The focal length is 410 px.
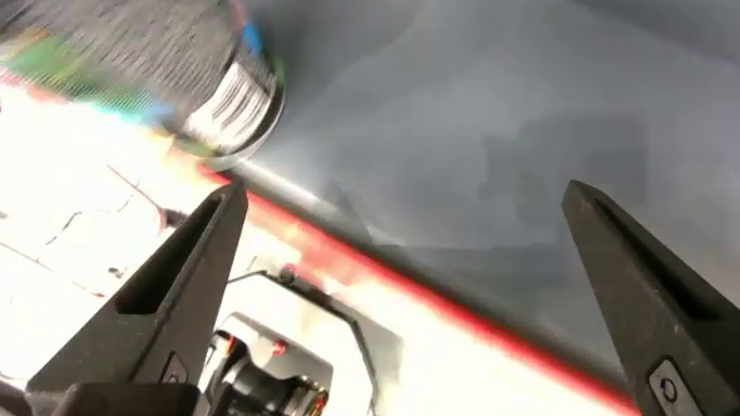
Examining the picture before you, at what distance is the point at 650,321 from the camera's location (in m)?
0.084

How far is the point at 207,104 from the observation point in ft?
0.470

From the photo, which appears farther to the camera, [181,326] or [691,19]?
[691,19]

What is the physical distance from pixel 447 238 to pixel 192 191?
0.121 m

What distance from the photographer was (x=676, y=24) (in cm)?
17.8

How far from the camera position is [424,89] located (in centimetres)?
18.2

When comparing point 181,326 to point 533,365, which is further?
point 533,365

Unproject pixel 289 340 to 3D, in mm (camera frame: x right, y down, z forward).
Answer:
(-159, 261, 805)

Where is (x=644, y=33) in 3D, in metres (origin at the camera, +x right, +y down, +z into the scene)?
(0.121, -0.077, 0.179)

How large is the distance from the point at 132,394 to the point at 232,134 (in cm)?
12.4

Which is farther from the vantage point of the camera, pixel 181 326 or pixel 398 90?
pixel 398 90

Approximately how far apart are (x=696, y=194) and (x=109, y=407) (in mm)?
205

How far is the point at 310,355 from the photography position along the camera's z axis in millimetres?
797

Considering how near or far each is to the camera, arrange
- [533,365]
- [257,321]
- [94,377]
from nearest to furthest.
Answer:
[94,377]
[533,365]
[257,321]

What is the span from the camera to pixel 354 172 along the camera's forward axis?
0.177m

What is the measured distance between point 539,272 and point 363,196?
3.10 inches

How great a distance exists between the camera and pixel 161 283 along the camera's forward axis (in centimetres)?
8.5

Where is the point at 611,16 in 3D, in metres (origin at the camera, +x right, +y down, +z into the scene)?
(0.108, -0.085, 0.181)

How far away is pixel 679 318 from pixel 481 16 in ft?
0.504

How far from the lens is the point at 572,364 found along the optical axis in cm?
16.1

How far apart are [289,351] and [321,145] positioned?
0.704 metres

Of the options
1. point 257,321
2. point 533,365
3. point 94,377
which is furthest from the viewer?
point 257,321

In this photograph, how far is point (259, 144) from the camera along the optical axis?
18.3 cm
